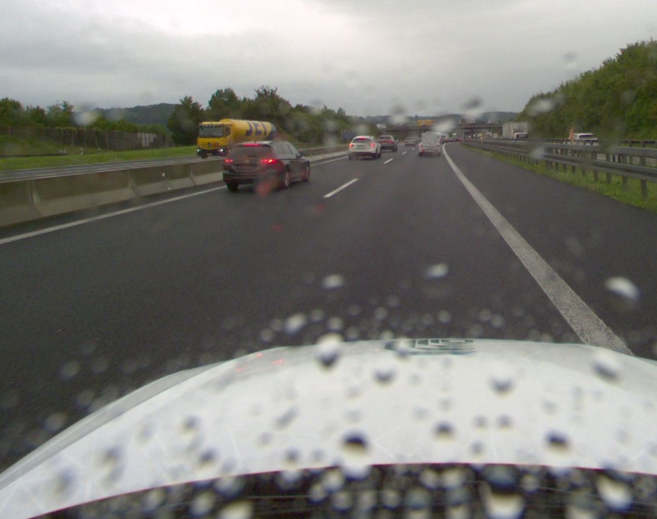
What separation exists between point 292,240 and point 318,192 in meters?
7.24

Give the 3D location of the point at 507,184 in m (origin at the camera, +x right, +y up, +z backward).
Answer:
(5.54, 2.18, -16.10)

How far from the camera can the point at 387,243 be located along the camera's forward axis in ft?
25.9

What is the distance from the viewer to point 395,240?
321 inches

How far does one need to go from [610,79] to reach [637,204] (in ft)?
211

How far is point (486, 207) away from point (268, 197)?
6.13m

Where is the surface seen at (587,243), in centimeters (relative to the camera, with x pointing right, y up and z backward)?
(361, 17, -726)

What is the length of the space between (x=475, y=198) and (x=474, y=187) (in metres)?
2.77

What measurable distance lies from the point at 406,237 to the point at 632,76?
58.4m

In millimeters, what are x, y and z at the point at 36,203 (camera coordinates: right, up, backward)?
(-5532, 1195, -11694)

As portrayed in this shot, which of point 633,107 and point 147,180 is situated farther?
point 633,107

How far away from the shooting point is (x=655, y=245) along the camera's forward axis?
695 cm

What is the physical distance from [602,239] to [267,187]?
32.6 feet

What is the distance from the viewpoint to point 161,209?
1325 cm

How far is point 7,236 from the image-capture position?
398 inches

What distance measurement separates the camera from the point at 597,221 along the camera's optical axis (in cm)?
896

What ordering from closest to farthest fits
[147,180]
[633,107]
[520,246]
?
[520,246], [147,180], [633,107]

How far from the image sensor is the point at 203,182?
19.1 meters

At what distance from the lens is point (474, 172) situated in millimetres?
21688

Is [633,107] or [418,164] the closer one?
[418,164]

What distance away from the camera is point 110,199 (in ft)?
45.7

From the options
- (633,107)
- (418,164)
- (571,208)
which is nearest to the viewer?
(571,208)

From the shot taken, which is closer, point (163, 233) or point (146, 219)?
point (163, 233)
